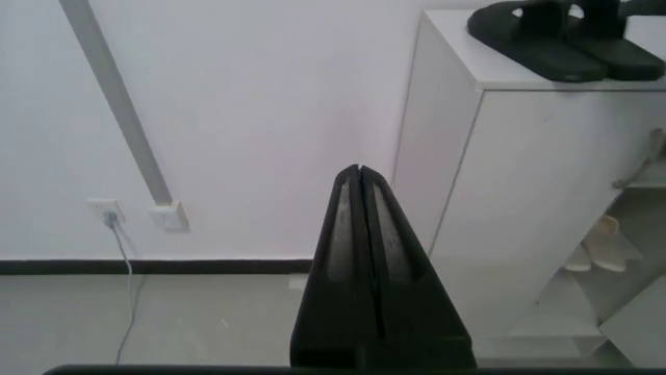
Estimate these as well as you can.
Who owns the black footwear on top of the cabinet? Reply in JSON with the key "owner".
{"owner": "can't tell from the photo"}
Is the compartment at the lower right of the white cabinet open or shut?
It is open, so the inside can be seen.
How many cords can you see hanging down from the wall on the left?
There is one cord hanging down.
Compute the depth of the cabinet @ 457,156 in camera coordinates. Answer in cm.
43.3 cm.
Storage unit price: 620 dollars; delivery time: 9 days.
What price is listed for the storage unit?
The listed price is 620 dollars.
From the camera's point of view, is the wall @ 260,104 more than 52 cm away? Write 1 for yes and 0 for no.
1
